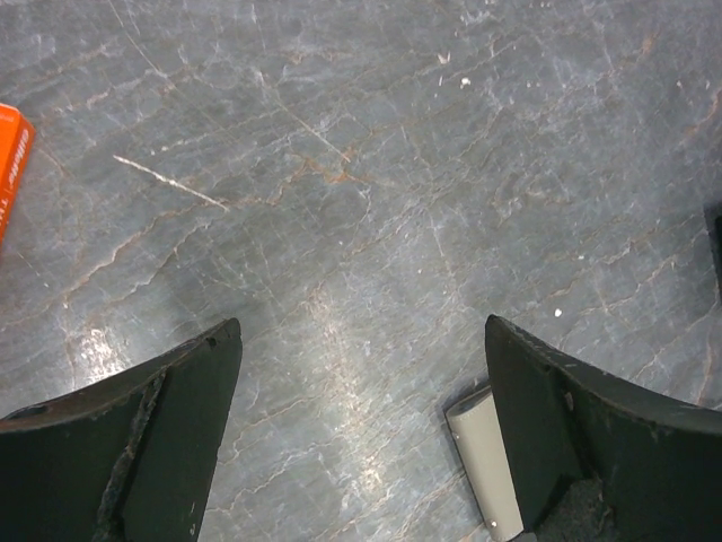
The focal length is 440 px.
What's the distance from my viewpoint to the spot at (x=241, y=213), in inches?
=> 10.9 in
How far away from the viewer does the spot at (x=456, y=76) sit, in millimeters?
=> 344 mm
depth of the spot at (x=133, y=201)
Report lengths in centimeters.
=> 25.4 cm
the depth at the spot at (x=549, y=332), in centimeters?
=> 36.7 cm
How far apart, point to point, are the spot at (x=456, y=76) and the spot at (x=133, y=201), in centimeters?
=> 25.0 cm
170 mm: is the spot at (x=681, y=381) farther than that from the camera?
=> yes
